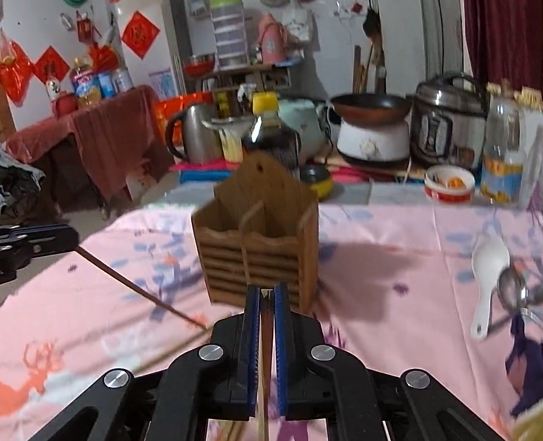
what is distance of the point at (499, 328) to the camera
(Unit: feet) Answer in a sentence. The distance from the camera to the point at (499, 328) is 1 foot.
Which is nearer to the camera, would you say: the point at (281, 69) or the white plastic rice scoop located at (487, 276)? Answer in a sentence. Of the point at (281, 69) and the white plastic rice scoop located at (487, 276), the lower depth value goes to the white plastic rice scoop located at (487, 276).
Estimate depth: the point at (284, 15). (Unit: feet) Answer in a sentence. The estimated depth of the point at (284, 15) from the camera is 6 feet.
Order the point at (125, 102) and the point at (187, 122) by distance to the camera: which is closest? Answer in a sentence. Weighing the point at (125, 102) against the point at (187, 122) for camera distance, the nearer is the point at (187, 122).
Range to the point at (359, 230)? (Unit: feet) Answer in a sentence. Along the camera's viewing axis, the point at (359, 230) is 2 feet out.
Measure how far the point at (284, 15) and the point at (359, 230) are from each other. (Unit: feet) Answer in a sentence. The segment joining the point at (284, 15) and the point at (359, 230) has a length of 7 feet.
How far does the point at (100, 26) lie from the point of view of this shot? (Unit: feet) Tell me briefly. The depth at the point at (100, 26) is 7 feet.
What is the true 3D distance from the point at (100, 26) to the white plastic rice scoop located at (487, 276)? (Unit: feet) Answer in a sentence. distance from the point at (100, 26) to the white plastic rice scoop located at (487, 276) is roughly 11 feet
